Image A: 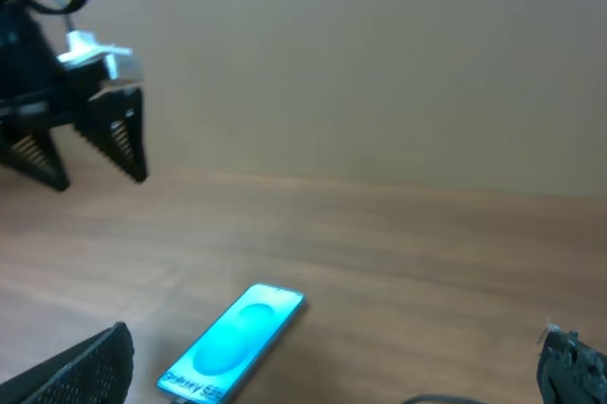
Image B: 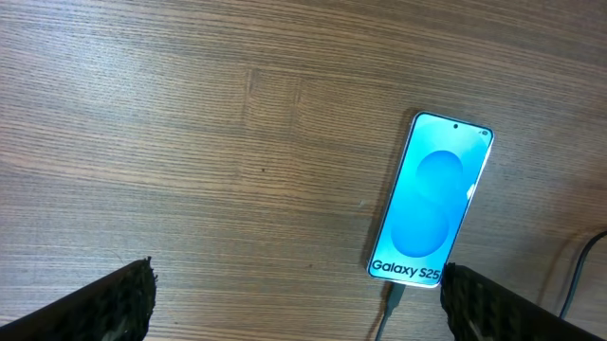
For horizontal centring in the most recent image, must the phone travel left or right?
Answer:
left
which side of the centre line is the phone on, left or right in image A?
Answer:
left
